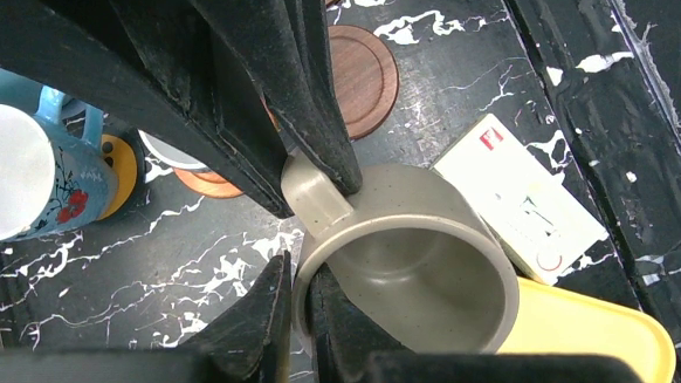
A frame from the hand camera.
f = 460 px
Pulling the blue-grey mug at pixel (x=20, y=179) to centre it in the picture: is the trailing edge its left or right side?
Left
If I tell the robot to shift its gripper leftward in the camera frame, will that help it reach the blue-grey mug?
Yes
